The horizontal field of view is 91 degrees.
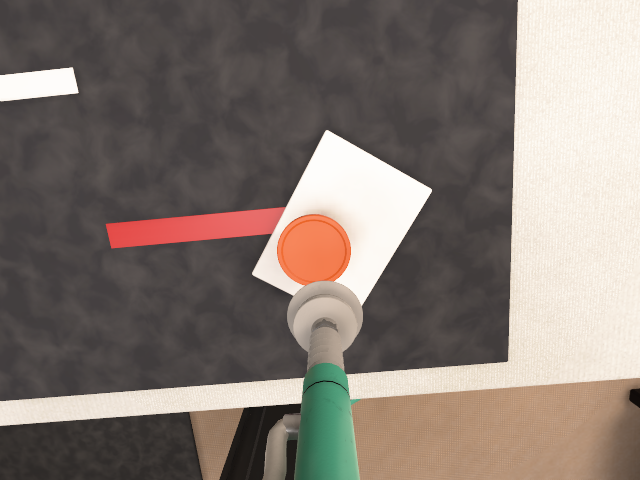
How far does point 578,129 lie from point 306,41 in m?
0.367

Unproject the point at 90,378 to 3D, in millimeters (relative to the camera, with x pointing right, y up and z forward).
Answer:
(-353, -213, 481)

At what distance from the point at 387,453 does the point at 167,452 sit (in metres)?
0.952

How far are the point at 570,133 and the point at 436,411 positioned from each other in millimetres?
1260

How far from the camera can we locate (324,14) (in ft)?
1.242

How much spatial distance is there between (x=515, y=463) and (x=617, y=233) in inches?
55.94

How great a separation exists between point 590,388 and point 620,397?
0.446 ft

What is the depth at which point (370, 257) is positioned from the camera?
1.411 ft

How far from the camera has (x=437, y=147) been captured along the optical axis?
40.8cm

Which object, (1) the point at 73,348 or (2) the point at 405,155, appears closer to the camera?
(2) the point at 405,155

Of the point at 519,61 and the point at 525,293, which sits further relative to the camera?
the point at 525,293

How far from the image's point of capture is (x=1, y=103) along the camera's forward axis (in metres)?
0.403

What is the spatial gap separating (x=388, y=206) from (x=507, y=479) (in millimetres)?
1637

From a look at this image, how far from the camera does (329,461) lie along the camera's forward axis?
8.1 centimetres

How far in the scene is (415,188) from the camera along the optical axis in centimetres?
40.9

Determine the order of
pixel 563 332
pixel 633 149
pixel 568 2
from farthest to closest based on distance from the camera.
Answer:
pixel 563 332
pixel 633 149
pixel 568 2

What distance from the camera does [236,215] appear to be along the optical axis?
426 millimetres

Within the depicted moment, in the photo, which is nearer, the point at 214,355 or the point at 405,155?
the point at 405,155

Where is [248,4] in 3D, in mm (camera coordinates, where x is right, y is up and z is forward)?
(-86, 284, 377)

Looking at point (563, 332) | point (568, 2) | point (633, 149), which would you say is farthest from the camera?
point (563, 332)

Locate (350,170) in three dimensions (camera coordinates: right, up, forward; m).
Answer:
(0.039, 0.090, 0.405)

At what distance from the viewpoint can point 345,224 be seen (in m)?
0.421

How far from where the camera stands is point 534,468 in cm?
136.6
